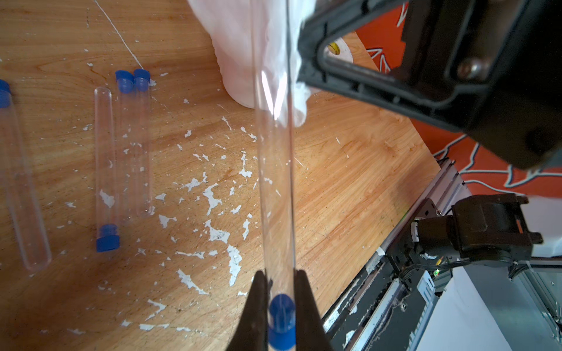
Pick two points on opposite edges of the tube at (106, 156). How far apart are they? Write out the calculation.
True size ≈ 16.1 cm
Edge pixels: (105, 87), (108, 250)
Size in pixels = √((108 − 105)² + (250 − 87)²) = 163 px
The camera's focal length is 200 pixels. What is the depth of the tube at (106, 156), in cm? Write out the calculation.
Distance from the camera = focal length × true size ÷ size in pixels = 200 × 16.1 ÷ 163 = 19.8 cm
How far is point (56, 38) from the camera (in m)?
0.21
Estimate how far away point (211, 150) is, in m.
0.25
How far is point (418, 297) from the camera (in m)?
0.33
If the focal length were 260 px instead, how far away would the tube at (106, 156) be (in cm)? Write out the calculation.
Distance from the camera = focal length × true size ÷ size in pixels = 260 × 16.1 ÷ 163 = 25.7 cm
